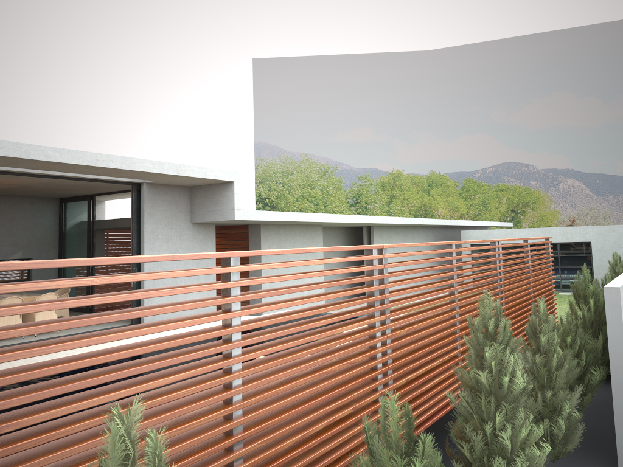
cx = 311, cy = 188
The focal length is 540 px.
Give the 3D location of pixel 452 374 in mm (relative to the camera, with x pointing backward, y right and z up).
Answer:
(-5904, 1547, -2049)

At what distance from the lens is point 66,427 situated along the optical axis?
2206mm

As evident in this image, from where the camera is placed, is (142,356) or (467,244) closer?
(142,356)

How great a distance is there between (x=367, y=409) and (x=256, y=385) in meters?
1.44

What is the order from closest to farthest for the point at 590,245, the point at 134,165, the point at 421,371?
the point at 421,371
the point at 134,165
the point at 590,245

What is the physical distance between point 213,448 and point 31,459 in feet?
3.26

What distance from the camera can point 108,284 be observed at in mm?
17430

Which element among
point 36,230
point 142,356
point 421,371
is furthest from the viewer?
point 36,230

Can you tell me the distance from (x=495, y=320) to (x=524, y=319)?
14.7 ft

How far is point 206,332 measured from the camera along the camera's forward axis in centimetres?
292

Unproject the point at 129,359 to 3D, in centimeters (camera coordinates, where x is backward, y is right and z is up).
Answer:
(-860, -290, -274)

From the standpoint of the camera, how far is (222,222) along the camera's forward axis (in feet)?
45.6

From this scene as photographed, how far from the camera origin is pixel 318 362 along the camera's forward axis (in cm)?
371

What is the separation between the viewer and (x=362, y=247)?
4349mm

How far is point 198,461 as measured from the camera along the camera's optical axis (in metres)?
2.89

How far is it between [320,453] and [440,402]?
2256 millimetres

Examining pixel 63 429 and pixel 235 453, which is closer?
pixel 63 429

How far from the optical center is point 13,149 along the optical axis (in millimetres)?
8614

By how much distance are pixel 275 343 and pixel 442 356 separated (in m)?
2.87

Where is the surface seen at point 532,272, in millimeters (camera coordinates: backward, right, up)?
(-9415, 3862, -1467)

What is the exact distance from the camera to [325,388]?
394cm

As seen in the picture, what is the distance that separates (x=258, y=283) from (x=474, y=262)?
409cm
